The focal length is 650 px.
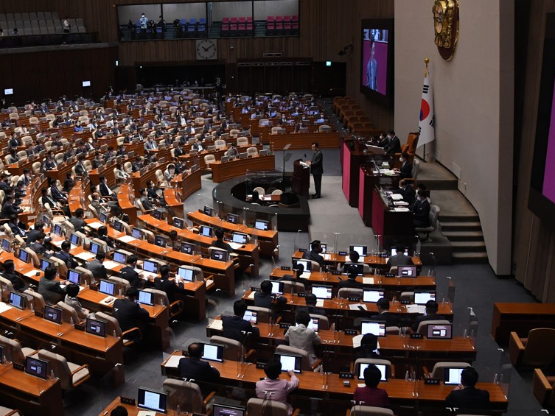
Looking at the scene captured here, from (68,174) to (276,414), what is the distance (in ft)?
50.6

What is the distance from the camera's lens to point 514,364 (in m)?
9.93

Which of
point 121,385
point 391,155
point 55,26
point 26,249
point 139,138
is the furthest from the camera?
point 55,26

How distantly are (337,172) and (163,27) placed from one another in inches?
796

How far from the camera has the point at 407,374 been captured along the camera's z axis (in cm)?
807

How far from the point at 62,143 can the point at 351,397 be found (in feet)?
60.1

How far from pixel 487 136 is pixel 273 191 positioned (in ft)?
25.6

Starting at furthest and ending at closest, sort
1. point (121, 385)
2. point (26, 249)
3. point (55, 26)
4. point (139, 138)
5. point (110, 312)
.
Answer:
point (55, 26) > point (139, 138) > point (26, 249) > point (110, 312) > point (121, 385)

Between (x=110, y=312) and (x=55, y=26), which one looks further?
(x=55, y=26)

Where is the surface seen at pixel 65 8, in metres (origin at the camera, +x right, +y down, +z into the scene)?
(-12.51, -11.84, 37.78)

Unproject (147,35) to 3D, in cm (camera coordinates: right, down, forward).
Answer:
(-767, -1020, 3816)

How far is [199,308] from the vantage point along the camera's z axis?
1115cm

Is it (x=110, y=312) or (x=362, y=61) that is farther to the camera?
(x=362, y=61)

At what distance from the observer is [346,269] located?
1191 centimetres

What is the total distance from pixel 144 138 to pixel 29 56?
457 inches

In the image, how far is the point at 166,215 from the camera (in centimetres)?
1584

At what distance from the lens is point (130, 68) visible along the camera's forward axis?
127 feet

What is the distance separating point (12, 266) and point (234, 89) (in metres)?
29.4

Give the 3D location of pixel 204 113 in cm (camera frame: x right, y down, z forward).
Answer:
(-345, -448, 3061)

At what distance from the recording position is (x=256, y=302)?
9.89 m

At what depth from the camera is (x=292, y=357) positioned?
8.12 metres

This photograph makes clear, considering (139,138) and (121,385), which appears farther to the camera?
(139,138)

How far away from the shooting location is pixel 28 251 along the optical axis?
12009 mm
